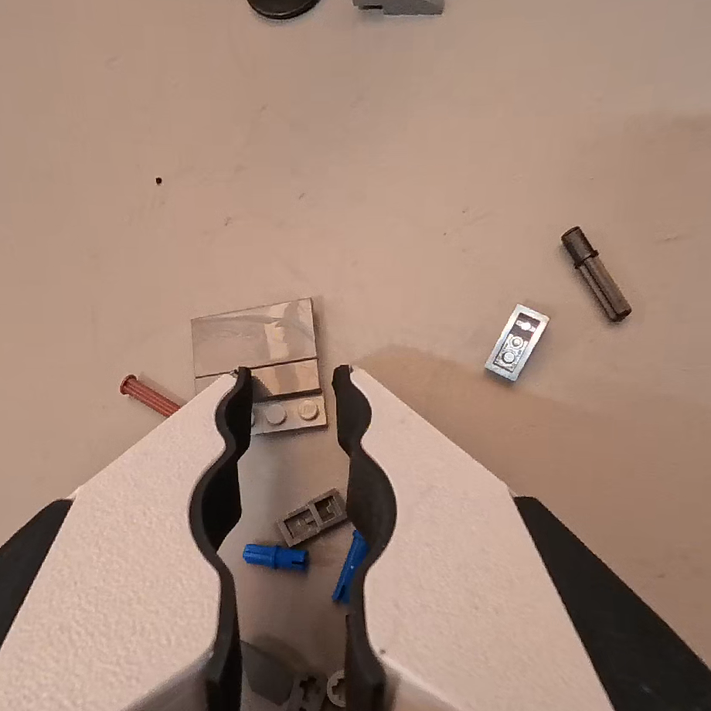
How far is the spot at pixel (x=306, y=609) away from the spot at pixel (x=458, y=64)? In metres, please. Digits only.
0.146

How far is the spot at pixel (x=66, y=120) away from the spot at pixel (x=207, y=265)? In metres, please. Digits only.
0.070

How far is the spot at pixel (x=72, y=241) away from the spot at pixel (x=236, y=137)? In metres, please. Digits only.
0.056

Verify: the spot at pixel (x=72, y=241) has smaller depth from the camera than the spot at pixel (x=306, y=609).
no

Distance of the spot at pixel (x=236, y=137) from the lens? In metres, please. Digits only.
0.183

